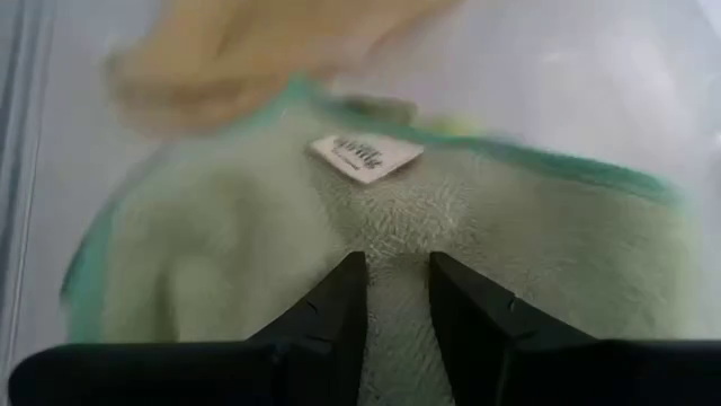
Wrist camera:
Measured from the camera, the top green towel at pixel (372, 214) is 11.8 centimetres away.
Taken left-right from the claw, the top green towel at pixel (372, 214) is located 0.9 centimetres to the left.
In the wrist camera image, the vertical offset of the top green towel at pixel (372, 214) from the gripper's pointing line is 1.1 centimetres up.
